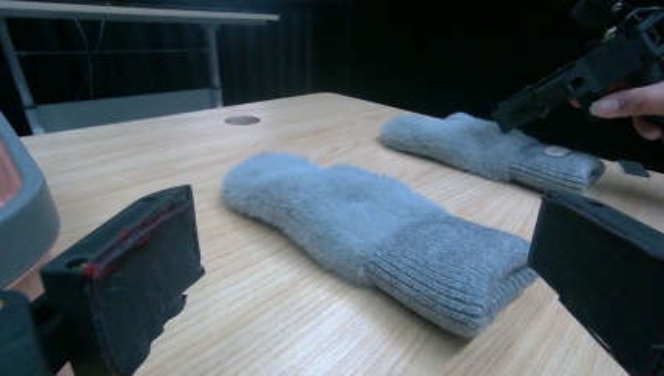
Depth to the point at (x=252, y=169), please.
265mm
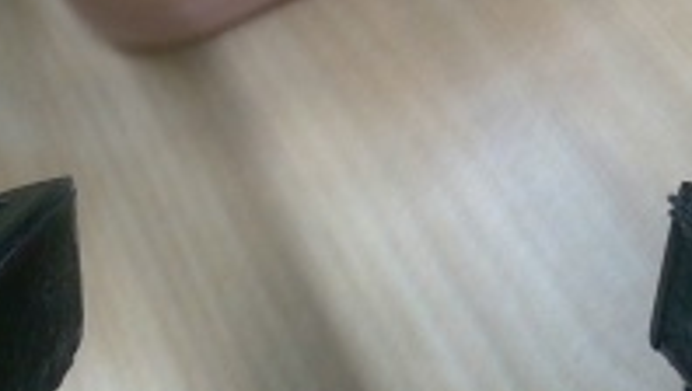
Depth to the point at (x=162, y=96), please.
190mm
